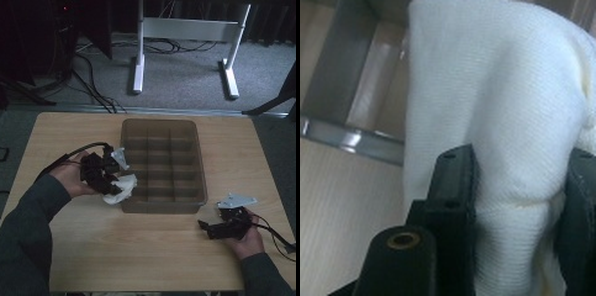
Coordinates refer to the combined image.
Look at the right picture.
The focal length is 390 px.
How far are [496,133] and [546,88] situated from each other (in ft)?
0.051

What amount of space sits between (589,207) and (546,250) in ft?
0.075

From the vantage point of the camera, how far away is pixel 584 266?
0.073m

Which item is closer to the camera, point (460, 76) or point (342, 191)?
point (460, 76)

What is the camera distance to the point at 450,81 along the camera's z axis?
3.95 inches

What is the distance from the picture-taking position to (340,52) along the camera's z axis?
0.705 feet

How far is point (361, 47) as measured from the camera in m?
0.236

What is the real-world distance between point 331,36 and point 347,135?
6.9 centimetres

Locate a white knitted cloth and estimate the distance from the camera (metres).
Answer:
(528, 104), 0.088 metres

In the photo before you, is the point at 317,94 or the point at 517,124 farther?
the point at 317,94

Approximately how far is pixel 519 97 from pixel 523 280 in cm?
4.2

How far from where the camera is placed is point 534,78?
0.090 metres

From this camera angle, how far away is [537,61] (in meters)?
0.091

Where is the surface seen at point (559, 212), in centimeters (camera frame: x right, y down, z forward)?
(2.6, 1.5, 9.0)

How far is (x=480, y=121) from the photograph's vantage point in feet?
0.314

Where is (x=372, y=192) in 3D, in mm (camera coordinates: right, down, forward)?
(-45, 27, 236)

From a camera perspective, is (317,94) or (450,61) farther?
(317,94)

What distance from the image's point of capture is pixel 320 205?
9.44 inches
